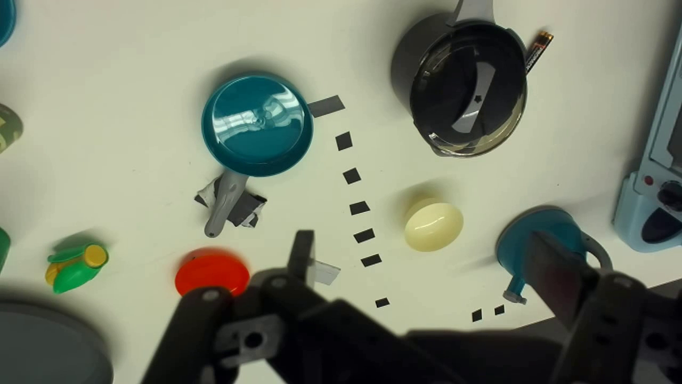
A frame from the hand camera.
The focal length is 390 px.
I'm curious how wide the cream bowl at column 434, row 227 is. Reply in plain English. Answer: That'd be about 76 millimetres.
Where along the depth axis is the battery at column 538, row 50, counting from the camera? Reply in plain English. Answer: I'd estimate 429 millimetres.
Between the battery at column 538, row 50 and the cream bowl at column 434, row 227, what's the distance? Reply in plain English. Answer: Estimated: 242 millimetres.
